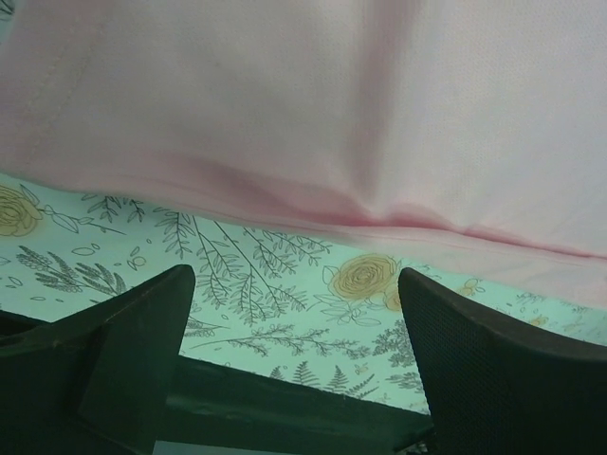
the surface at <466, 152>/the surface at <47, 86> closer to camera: surface at <47, 86>
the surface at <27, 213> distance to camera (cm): 14.6
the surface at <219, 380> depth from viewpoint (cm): 26.3
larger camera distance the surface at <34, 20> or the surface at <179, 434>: surface at <179, 434>
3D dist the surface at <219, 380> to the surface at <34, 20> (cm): 23.0
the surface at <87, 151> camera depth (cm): 13.4
